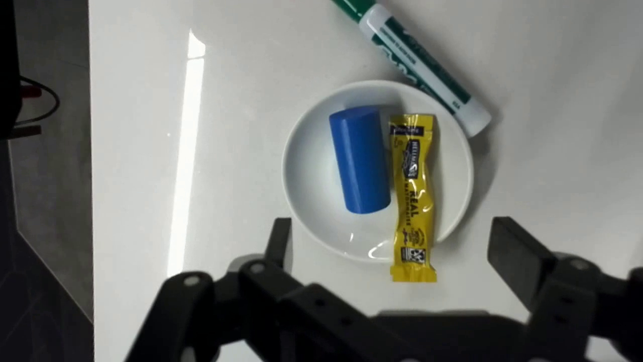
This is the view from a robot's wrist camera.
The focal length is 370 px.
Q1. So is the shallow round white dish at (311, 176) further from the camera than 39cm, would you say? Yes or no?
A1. no

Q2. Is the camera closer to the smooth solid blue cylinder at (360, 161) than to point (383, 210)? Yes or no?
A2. yes

